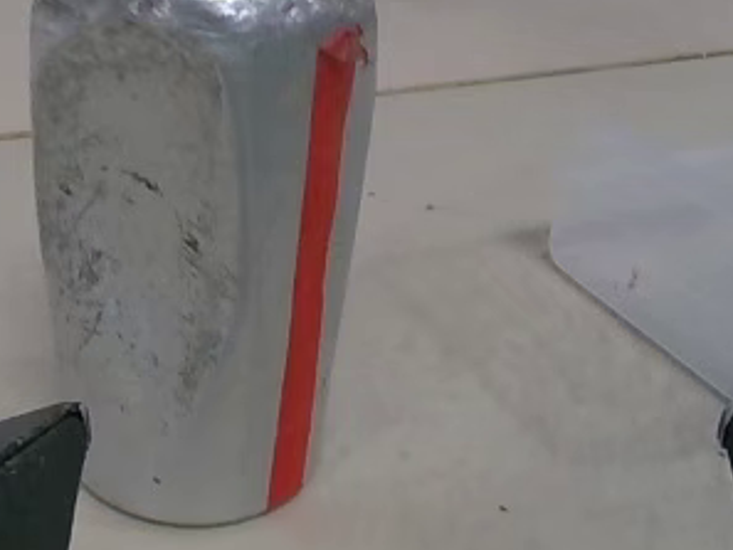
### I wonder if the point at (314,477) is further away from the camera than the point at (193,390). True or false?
true

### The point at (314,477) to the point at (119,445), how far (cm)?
4.1 centimeters

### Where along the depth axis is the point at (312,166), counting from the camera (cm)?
14.3 centimeters

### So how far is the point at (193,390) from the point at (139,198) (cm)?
3.3 centimeters

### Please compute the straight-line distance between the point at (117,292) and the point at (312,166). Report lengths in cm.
3.6 centimeters

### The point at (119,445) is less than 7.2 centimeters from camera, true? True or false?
false

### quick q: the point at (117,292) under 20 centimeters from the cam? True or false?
true

